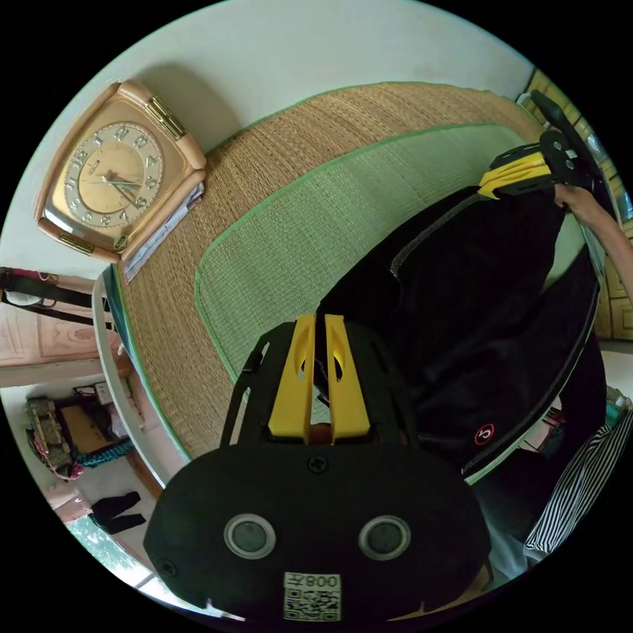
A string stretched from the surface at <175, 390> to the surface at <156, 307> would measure 17 cm.
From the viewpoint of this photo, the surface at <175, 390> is 28 cm away.
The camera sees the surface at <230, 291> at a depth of 27 cm.
